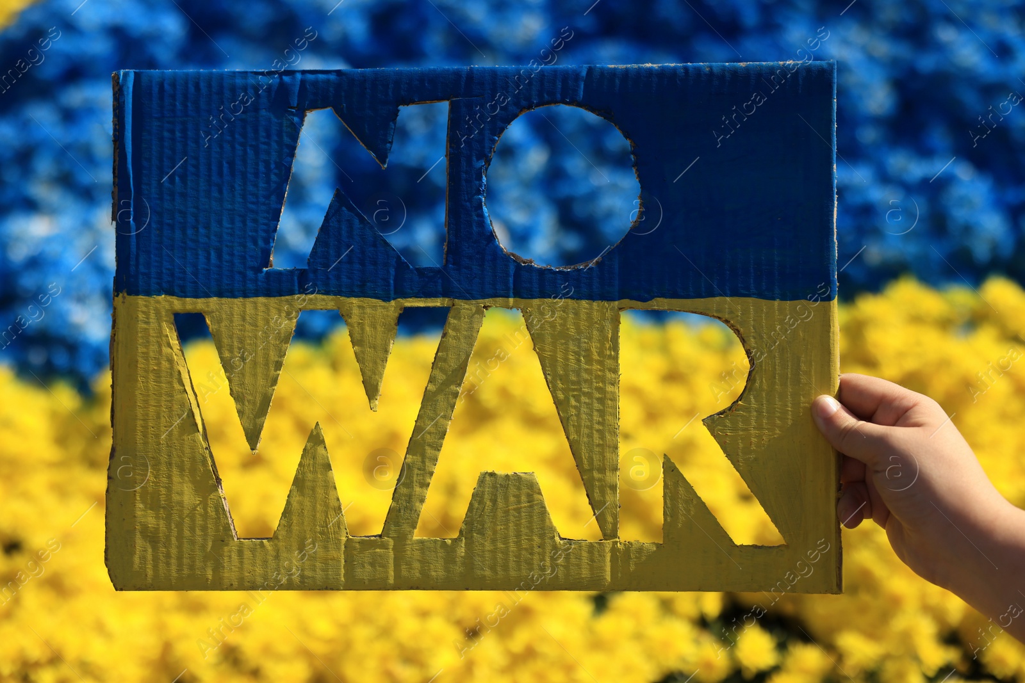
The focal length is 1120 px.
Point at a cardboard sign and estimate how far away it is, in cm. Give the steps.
Location: (353, 273)
Edge pixels: (112, 339), (835, 308)
Size in pixels = sqrt((835 - 112)^2 + (339 - 308)^2) = 724 px
True size ≈ 41.5 cm
Depth = focal length * true size / size in pixels = 1120 * 41.5 / 724 = 64.2 cm
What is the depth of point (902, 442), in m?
0.629
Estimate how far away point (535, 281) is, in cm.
63.9
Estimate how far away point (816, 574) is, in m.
0.642
